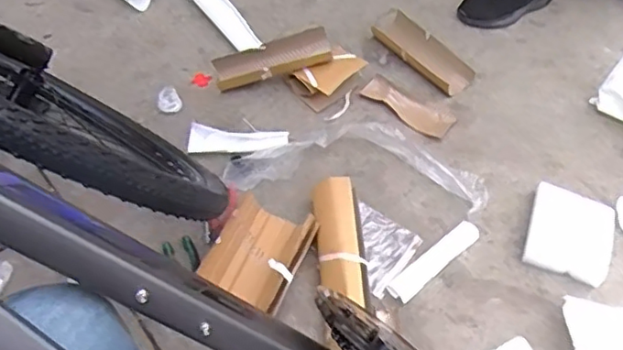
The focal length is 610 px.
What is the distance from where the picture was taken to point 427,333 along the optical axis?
1042mm

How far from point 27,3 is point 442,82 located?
3.270 ft

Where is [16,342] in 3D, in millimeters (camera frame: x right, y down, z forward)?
(-150, 85, 315)

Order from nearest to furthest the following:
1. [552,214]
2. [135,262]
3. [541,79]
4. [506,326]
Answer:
[135,262] < [506,326] < [552,214] < [541,79]

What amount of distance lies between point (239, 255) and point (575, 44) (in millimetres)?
994

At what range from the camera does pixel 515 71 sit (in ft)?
4.703

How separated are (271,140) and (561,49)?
762 mm

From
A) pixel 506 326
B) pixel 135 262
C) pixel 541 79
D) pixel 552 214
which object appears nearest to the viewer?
pixel 135 262

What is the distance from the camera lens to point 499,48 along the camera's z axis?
4.866 feet

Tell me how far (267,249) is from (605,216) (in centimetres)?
65.2

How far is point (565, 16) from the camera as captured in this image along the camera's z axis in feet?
5.093

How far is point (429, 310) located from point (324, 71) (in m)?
0.555

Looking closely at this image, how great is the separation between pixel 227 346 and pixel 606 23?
1.393 m

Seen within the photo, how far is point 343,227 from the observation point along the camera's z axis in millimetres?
1076

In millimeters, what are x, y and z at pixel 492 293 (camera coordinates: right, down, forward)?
(324, 213, 1093)

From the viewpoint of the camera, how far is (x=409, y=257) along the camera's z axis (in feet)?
3.682

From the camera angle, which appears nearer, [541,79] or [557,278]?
[557,278]

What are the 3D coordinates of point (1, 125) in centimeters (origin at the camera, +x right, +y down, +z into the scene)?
(-30.5, -4.9, 60.8)

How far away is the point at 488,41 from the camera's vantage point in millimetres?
1500

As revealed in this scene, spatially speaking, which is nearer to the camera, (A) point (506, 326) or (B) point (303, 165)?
(A) point (506, 326)

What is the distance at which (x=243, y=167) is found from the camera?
3.935ft

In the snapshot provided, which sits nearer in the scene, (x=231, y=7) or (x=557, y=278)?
(x=557, y=278)

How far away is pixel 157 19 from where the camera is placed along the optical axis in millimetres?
1507
